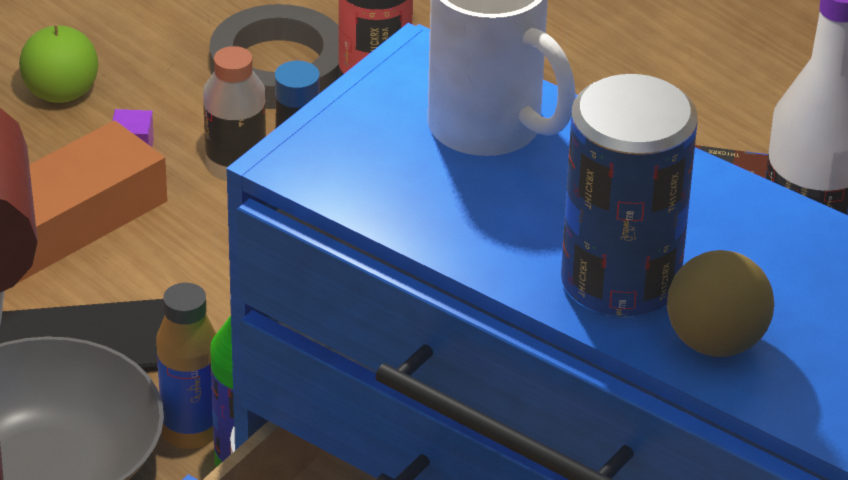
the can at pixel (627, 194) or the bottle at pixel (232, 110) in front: can
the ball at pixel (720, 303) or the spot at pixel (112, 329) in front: ball at pixel (720, 303)
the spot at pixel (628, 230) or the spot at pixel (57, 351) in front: spot at pixel (628, 230)
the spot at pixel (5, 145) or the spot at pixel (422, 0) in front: spot at pixel (5, 145)
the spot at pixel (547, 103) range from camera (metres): 1.76
